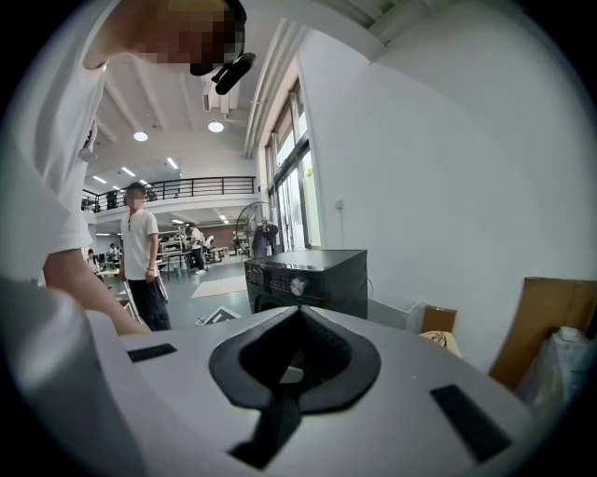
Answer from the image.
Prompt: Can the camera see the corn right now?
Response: No.

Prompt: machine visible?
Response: Yes.

